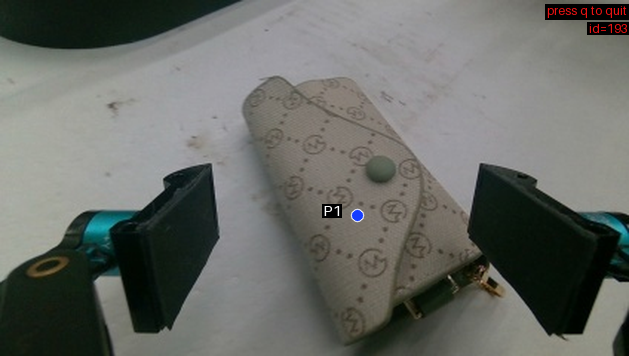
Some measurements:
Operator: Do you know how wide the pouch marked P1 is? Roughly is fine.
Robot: 2 inches
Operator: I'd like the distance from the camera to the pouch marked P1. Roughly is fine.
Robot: 4 inches
